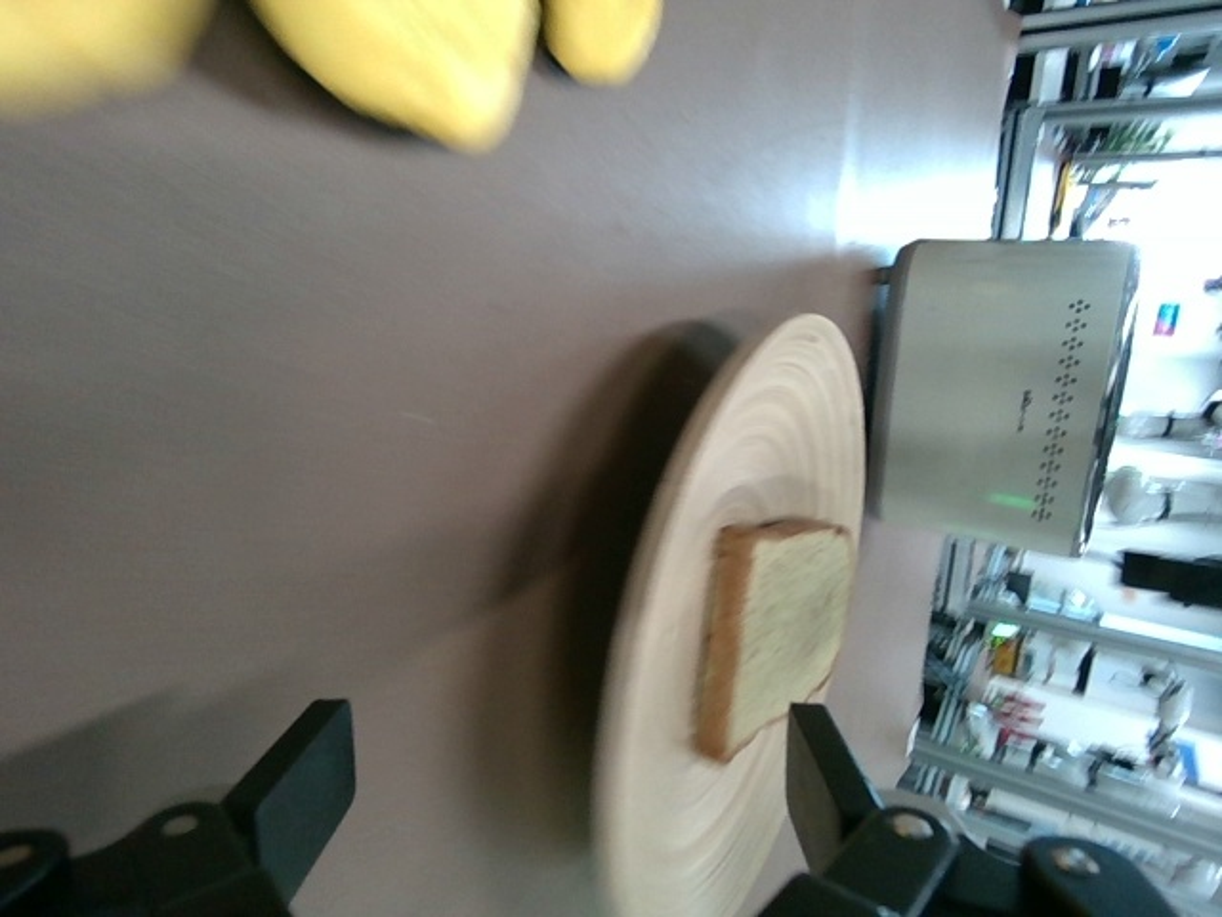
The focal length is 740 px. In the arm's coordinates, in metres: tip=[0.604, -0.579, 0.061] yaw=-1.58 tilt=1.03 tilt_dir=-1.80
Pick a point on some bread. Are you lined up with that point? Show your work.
Bread: pixel (783, 574)
Where the gripper would land if it went straight down: (374, 668)
Offset right in the image: about 0.187 m
Offset up in the image: about -0.034 m (as if seen from straight overhead; perspective puts the point's pixel above the landing spot)
Image right, in the arm's axes = (cos(yaw), sin(yaw)) = (cos(-1.58), sin(-1.58)) = (-0.009, -1.000)
Image up, in the arm's axes = (-sin(yaw), cos(yaw)) = (1.000, -0.009)
Move = offset right * image right + offset up * image up = 0.187 * (-0.009, -1.000) + (-0.034) * (1.000, -0.009) = (-0.036, -0.187) m
New position = tip + move = (0.604, -0.579) + (-0.036, -0.187) = (0.568, -0.766) m
Length of the move = sqrt((-0.036)^2 + (-0.187)^2) = 0.190 m
Lined up (within 0.02 m)? 0.190 >= 0.02, so no
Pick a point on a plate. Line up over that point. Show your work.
Plate: pixel (770, 447)
Where the gripper would land if it went straight down: (374, 668)
Offset right in the image: about 0.203 m
Offset up in the image: about 0.020 m
Image right, in the arm's axes = (cos(yaw), sin(yaw)) = (cos(-1.58), sin(-1.58)) = (-0.009, -1.000)
Image up, in the arm's axes = (-sin(yaw), cos(yaw)) = (1.000, -0.009)
Move = offset right * image right + offset up * image up = 0.203 * (-0.009, -1.000) + 0.020 * (1.000, -0.009) = (0.018, -0.203) m
New position = tip + move = (0.604, -0.579) + (0.018, -0.203) = (0.622, -0.782) m
Length of the move = sqrt(0.018^2 + (-0.203)^2) = 0.204 m
Already lined up (within 0.02 m)? 0.204 >= 0.02, so no
